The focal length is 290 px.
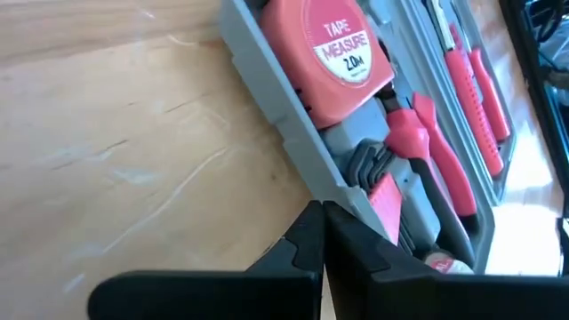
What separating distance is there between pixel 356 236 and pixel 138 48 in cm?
9.0

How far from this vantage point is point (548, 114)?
0.43m

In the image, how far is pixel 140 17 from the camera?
96 mm

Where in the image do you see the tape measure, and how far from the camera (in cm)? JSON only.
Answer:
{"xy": [342, 53], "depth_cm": 11.7}

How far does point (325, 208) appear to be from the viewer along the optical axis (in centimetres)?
9.5

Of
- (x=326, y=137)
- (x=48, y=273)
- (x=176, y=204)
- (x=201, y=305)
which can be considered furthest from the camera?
(x=326, y=137)

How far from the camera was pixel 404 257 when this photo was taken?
6.3 centimetres

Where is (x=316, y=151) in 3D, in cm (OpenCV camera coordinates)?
(1.1, -0.4, 10.8)

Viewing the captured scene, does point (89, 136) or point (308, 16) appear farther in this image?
point (308, 16)

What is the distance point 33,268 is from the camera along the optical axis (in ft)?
0.23

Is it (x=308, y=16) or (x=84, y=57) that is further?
(x=308, y=16)

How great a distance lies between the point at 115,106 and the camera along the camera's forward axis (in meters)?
0.09

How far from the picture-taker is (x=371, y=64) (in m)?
0.13

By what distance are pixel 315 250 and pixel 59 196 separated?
68mm

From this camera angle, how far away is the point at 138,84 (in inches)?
3.64

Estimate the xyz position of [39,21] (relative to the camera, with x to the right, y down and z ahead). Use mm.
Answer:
(-68, -39, 79)

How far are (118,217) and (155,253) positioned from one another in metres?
0.01

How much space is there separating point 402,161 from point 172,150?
107 millimetres
